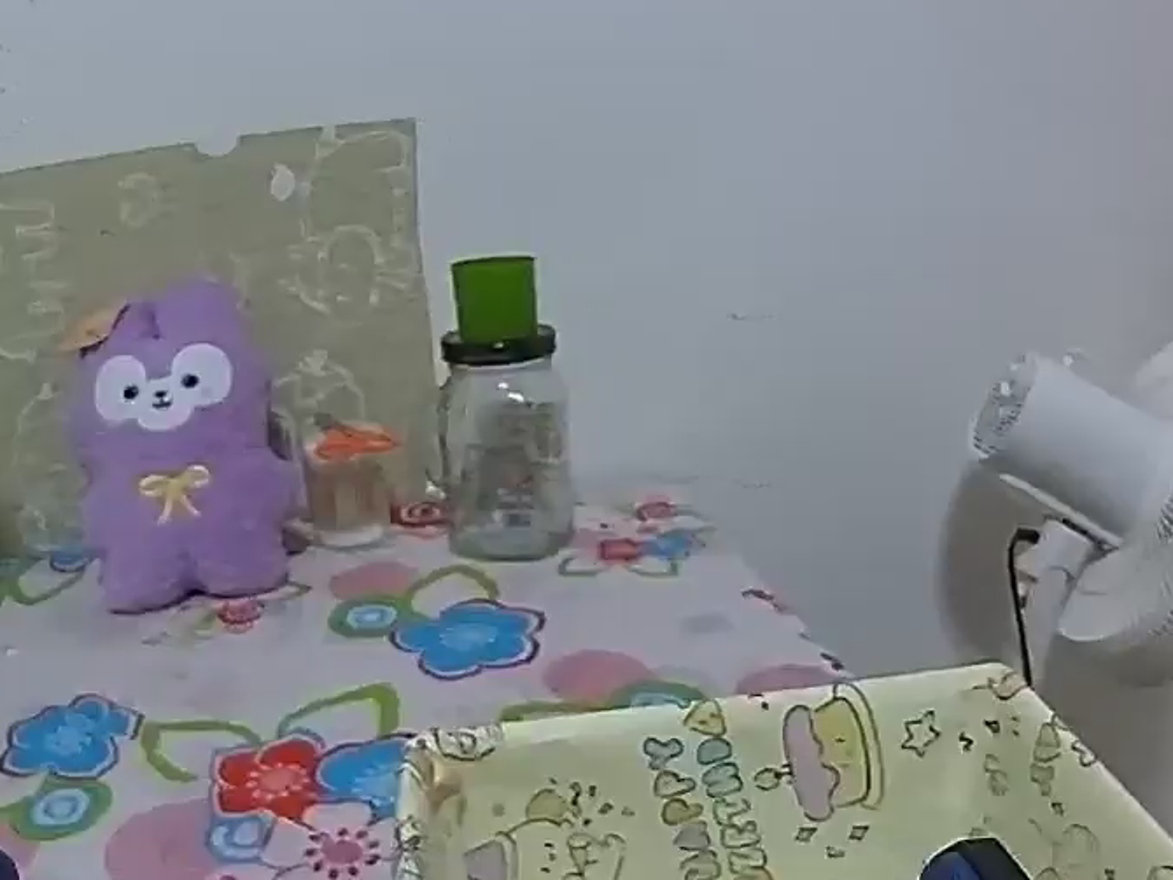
Carrying the yellow cartoon-printed box at (790, 805) to the fluffy purple plush bunny at (168, 403) means a horizontal move to the left in the frame.
the yellow cartoon-printed box at (790, 805) is the destination; in depth from the camera, the fluffy purple plush bunny at (168, 403) goes closer
Toward the fluffy purple plush bunny at (168, 403), the yellow cartoon-printed box at (790, 805) must move in the image in this vertical direction: up.
